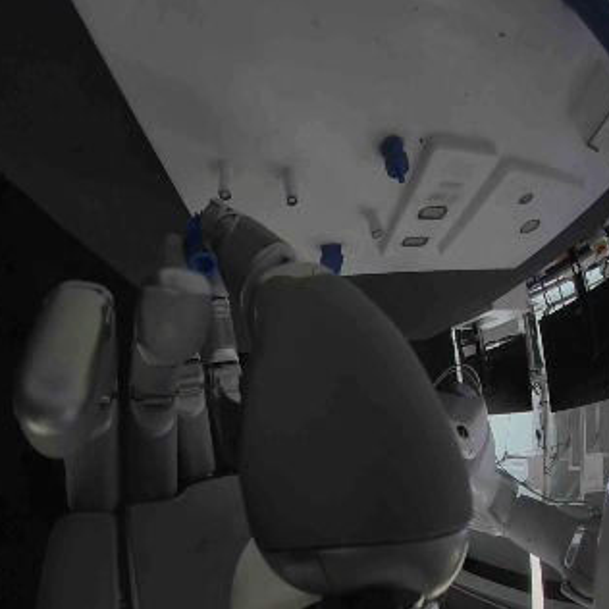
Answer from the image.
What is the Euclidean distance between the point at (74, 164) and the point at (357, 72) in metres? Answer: 0.168 meters
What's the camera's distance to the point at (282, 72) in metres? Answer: Approximately 0.101 meters.
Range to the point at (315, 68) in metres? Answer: Roughly 0.101 meters.
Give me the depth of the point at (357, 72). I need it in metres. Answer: Roughly 0.104 meters.
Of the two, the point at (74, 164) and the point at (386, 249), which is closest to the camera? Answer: The point at (74, 164) sits closer.
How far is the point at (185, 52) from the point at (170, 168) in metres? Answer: Straight line: 0.064 meters.
